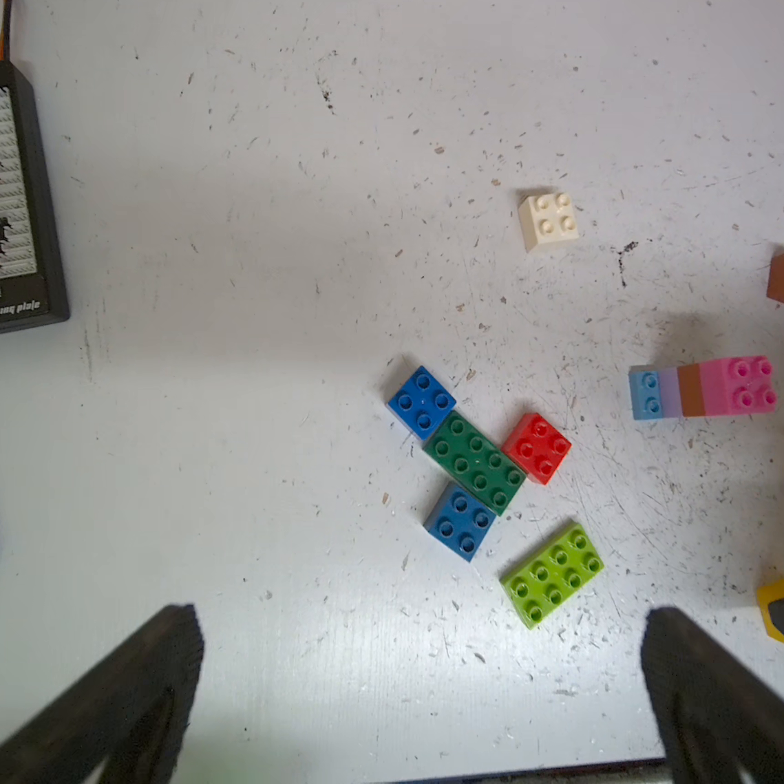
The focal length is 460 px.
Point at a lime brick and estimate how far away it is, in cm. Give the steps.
Location: (553, 573)
Edge pixels: (513, 605), (592, 541)
Size in pixels = sqrt((592 - 513)**2 + (605 - 541)**2) = 102 px
True size ~ 6.3 cm
Distance from the camera = focal length * true size / size in pixels = 460 * 6.3 / 102 = 28.4 cm
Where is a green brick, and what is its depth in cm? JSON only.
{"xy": [471, 462], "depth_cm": 29.2}
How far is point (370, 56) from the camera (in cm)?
32.4
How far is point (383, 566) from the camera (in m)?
0.29
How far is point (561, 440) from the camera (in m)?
0.29
